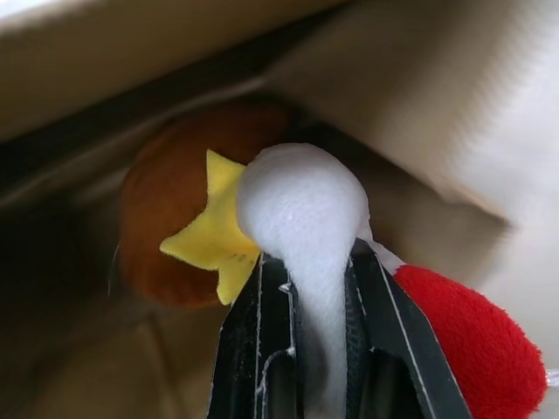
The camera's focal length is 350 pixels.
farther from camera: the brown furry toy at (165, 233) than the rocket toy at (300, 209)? yes
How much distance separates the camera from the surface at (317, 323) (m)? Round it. roughly 0.07 m
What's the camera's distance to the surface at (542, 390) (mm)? roughly 72 mm
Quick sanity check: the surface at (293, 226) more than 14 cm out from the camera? no
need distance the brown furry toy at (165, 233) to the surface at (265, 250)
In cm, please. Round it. roughly 6 cm
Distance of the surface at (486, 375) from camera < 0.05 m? no
